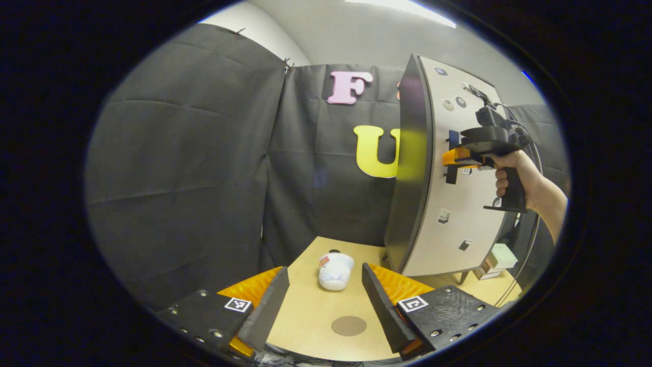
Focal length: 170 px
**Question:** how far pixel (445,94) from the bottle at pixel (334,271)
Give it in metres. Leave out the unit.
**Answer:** 0.742

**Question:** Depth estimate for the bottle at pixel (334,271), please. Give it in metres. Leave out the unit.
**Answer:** 0.488

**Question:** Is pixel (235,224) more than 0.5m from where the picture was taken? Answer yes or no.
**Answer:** yes

